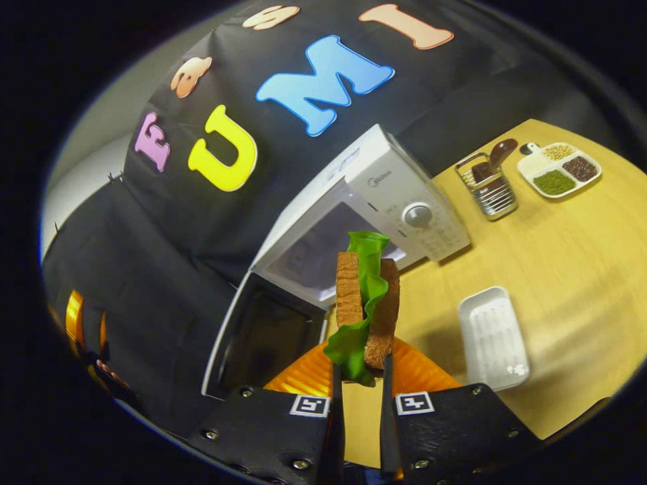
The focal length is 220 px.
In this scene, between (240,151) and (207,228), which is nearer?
(240,151)

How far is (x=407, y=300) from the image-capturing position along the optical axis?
14.71 inches

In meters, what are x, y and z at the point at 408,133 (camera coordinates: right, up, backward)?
(0.215, 0.343, -0.482)

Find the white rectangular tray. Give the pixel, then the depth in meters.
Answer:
(494, 331), 0.191 meters

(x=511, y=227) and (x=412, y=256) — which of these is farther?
(x=412, y=256)

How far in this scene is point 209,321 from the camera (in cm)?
88.3

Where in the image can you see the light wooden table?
(588, 269)

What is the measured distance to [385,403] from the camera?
6.1 centimetres

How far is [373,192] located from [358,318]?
212 mm

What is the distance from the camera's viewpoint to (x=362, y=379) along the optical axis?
3.86 inches

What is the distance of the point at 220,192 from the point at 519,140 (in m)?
0.985

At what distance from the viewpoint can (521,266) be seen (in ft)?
0.700

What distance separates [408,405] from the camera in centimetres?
5.1

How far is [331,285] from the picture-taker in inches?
20.32

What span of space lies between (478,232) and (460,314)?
0.191m

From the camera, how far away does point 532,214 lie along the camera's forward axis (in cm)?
23.2

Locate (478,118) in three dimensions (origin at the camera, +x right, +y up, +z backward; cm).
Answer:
(40.2, 40.0, -37.8)

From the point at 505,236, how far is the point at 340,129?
51.5 cm

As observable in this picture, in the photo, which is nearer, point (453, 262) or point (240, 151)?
point (453, 262)
